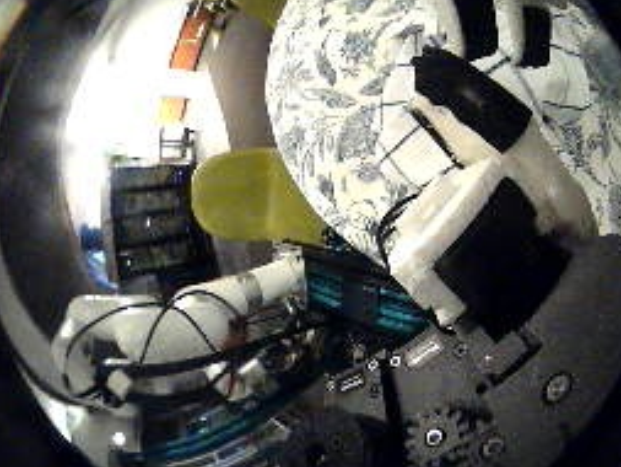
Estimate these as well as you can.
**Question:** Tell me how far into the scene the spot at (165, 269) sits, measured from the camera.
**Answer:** 272.0 cm.

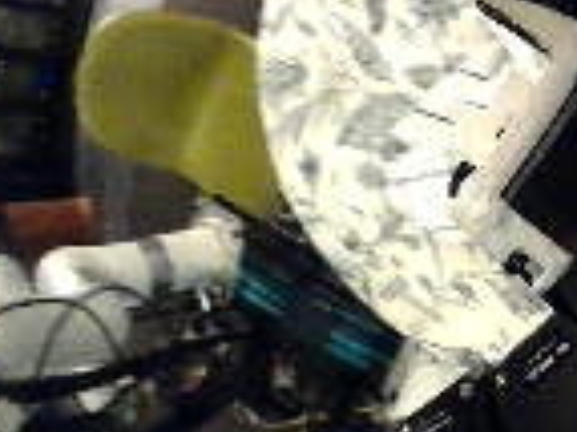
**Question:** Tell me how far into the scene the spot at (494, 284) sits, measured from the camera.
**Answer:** 28.5 cm.

